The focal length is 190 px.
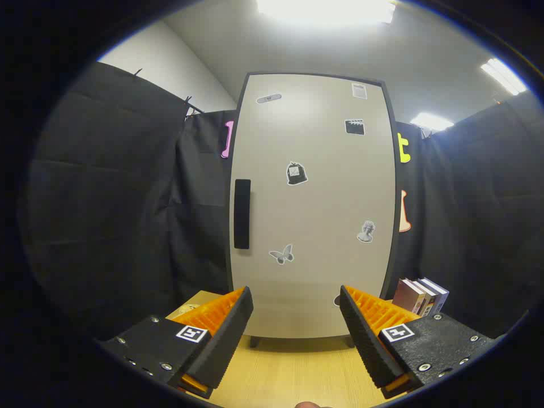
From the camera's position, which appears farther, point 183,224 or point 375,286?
point 183,224

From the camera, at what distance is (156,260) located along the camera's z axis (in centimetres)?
107.3

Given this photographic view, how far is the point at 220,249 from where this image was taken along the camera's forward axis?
111.4 centimetres

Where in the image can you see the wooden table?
[295, 371]

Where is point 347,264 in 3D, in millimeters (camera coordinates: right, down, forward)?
(157, 149, 352)

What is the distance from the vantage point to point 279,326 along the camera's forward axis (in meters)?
0.378

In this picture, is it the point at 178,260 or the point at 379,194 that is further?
the point at 178,260

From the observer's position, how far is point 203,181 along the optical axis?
1189 mm

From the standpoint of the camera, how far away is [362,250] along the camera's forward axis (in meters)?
0.347

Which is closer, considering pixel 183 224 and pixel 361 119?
pixel 361 119

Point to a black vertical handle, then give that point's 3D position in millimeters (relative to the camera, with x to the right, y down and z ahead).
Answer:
(241, 213), at (-63, 23, 377)

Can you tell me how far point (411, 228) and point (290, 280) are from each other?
912 millimetres

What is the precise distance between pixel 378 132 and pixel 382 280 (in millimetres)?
395

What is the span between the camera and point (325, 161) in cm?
36.1

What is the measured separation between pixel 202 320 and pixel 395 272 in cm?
116.1

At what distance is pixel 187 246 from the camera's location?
3.810 feet

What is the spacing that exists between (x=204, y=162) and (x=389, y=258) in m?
1.222

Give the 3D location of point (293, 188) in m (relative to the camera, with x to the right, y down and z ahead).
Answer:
(0.042, -0.035, 0.370)

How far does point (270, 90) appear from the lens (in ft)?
1.249

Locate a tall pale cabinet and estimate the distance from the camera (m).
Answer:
(312,209), 0.364 m
